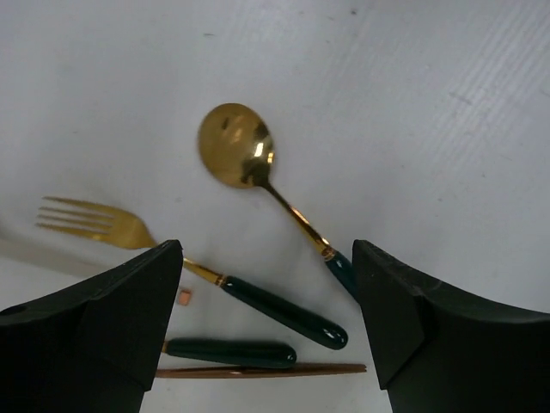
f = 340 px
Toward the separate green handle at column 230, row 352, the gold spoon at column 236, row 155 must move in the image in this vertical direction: down.
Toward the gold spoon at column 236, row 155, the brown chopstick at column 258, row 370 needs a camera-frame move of 0.9 cm left, 13.5 cm up and 3.8 cm back.
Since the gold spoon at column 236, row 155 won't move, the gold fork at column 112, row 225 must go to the right in the image to meet it.
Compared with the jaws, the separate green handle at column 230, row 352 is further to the left in the image.
